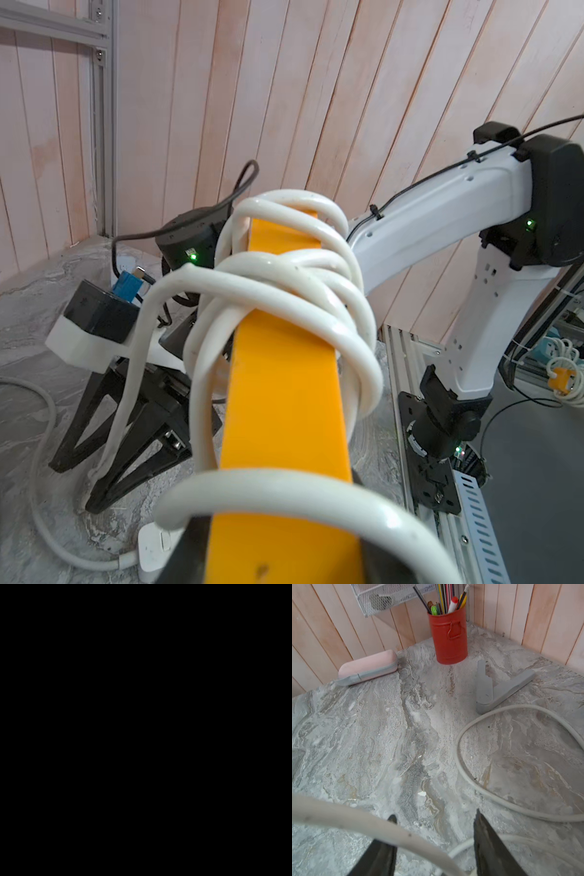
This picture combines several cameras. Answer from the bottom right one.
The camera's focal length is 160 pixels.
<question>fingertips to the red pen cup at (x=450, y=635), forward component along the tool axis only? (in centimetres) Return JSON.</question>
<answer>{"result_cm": 39.5}</answer>
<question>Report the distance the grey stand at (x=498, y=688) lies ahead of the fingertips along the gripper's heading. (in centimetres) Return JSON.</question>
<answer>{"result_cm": 26.1}</answer>
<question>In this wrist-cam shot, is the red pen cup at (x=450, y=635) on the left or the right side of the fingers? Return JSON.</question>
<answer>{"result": "right"}</answer>
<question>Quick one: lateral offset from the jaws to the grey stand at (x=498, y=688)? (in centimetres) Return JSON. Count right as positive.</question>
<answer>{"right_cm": 11.8}</answer>
